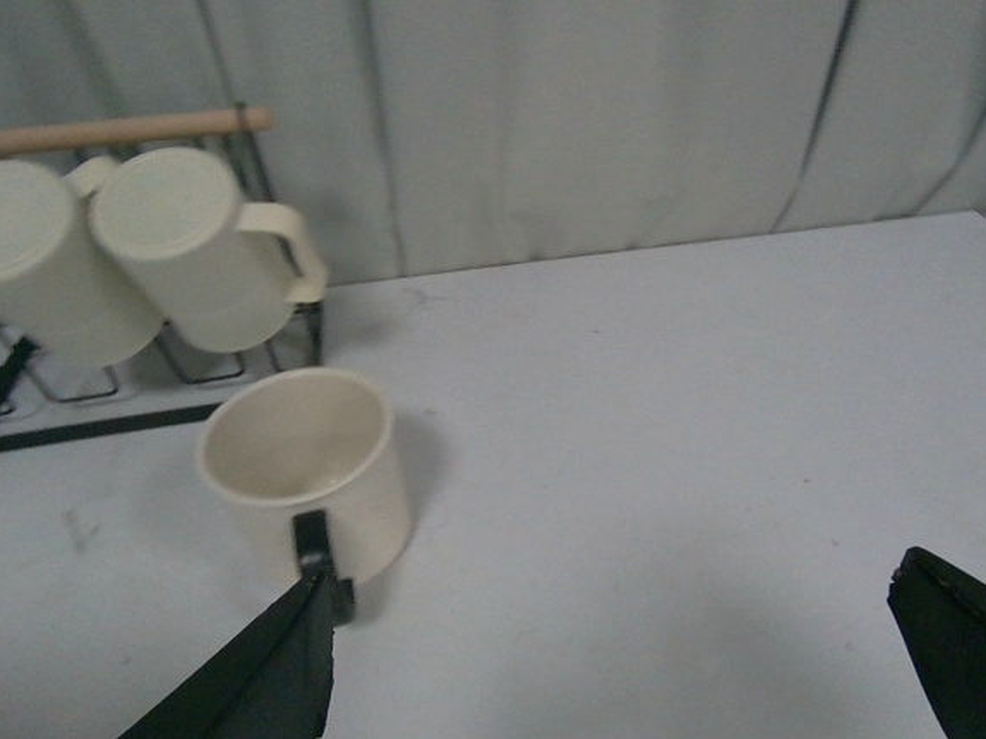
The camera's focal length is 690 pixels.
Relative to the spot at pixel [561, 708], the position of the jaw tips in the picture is higher.
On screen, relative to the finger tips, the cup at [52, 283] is higher.
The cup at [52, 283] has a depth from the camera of 35.3 centimeters.
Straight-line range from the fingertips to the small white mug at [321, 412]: 31.7 centimeters.
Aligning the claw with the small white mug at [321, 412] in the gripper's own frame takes 12.8 centimeters to the left and 12.2 centimeters down.
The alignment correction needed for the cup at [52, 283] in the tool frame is 25.9 centimeters to the left and 4.6 centimeters down.
